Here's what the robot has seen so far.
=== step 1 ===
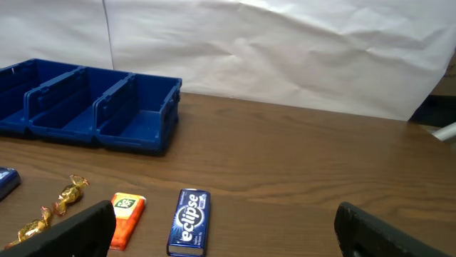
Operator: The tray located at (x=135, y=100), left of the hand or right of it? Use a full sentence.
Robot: With respect to the fingers, the tray located at (x=135, y=100) is located on the left.
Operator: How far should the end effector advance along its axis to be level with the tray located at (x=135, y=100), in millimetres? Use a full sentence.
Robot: The tray located at (x=135, y=100) lies ahead of the gripper tips, along the gripper axis, by 362 mm.
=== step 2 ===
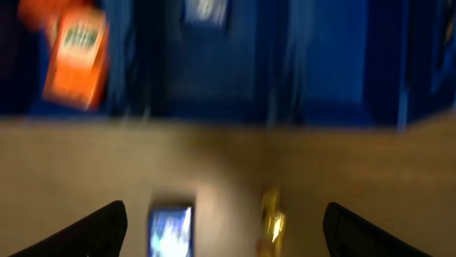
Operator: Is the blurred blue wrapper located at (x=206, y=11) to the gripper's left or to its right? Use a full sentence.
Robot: The blurred blue wrapper located at (x=206, y=11) lies to the gripper's left.
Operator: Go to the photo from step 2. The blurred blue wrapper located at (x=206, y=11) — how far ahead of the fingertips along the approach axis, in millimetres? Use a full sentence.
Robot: Counting only the direction the gripper points, the blurred blue wrapper located at (x=206, y=11) is ahead of the jaw tips by 148 mm.
